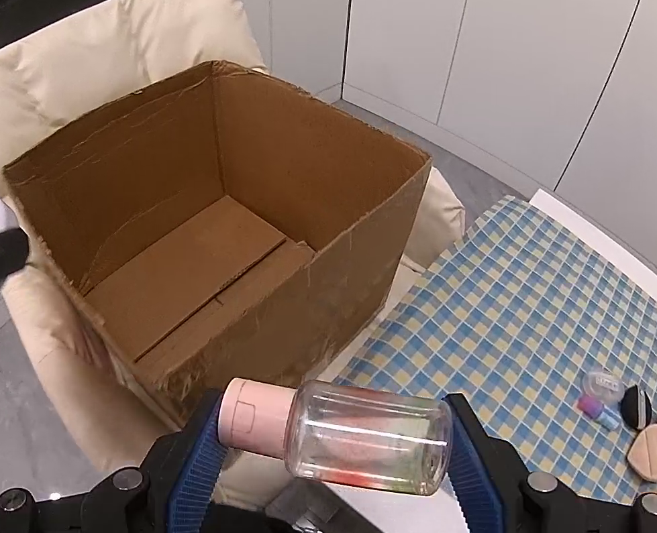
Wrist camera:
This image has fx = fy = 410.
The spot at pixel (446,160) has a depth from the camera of 135.1 centimetres.
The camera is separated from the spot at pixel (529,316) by 44.3 centimetres.
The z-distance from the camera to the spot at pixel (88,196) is 40.5 centimetres.
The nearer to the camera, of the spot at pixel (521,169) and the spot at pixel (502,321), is the spot at pixel (502,321).
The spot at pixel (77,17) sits 40.2 centimetres from the camera.
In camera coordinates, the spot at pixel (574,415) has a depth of 36.7 centimetres.
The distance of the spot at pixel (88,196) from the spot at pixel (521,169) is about 122.9 centimetres.
